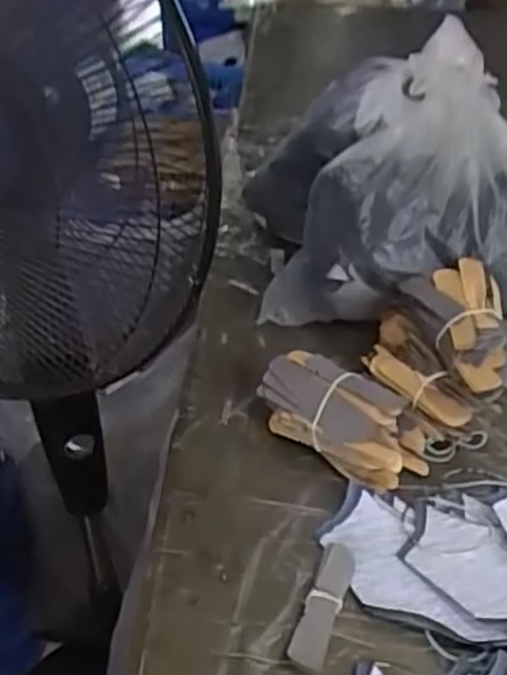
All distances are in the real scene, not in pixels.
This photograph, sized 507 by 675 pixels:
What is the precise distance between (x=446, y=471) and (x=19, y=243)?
1.175ft

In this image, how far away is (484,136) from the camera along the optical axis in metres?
0.672

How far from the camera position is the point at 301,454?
0.585 meters

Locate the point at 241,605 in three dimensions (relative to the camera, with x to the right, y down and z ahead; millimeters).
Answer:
(-7, 162, 457)

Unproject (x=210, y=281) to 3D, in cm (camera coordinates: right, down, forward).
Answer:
(-4.3, -5.6, 79.0)

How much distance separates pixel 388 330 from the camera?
0.666 metres

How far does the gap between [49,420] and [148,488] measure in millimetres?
193

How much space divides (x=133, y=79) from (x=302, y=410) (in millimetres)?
258

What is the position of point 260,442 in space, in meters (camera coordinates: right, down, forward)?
(0.006, 0.082, 0.597)

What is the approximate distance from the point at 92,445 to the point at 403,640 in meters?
0.434

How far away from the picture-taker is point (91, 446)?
0.790m

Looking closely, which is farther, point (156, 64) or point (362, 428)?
point (362, 428)

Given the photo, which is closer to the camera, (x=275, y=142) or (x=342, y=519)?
(x=342, y=519)

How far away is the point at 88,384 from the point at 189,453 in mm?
107

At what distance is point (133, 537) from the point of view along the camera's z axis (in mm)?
963

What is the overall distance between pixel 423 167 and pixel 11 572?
769 mm

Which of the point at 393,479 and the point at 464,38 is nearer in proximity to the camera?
the point at 393,479

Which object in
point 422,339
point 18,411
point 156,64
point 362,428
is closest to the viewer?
point 156,64

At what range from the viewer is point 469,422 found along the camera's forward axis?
0.582m

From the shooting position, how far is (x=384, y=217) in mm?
666

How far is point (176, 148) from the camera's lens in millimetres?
558

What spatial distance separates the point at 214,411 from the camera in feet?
2.026

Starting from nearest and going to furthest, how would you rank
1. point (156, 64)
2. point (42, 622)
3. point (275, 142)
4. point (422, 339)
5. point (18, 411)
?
point (156, 64), point (422, 339), point (18, 411), point (275, 142), point (42, 622)
